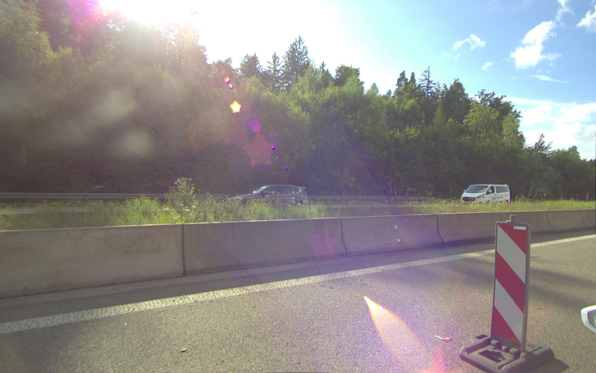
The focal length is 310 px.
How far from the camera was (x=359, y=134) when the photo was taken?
1311 inches

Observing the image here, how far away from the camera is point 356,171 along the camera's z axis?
1454 inches

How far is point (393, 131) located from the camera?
45.7m

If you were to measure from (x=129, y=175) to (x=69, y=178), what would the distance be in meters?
3.86

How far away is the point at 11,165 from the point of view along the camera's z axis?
2128cm

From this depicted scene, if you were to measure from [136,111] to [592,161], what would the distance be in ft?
335

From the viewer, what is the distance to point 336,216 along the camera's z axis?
23.4ft

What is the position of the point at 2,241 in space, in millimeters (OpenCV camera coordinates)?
(-4027, 679, 4138)

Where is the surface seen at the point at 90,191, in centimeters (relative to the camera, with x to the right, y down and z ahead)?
(-1346, 20, 1959)

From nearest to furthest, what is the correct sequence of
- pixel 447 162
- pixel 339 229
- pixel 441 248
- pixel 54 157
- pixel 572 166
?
pixel 339 229
pixel 441 248
pixel 54 157
pixel 447 162
pixel 572 166

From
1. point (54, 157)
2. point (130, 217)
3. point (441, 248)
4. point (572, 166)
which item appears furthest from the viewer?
point (572, 166)

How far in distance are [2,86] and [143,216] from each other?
2154cm

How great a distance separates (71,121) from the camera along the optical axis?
69.6ft

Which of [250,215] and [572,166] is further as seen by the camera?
[572,166]

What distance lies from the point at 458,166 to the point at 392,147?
542 inches

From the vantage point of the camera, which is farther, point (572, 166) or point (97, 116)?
point (572, 166)

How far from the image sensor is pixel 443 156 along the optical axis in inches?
1771

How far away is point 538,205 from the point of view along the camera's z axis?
13.1 m

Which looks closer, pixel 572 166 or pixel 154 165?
pixel 154 165

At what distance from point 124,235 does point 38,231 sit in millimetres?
1057

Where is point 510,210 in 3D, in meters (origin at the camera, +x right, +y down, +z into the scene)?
(7.73, 0.76, 11.22)

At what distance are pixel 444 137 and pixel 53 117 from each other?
44.7m

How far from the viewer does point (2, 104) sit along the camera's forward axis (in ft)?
63.4
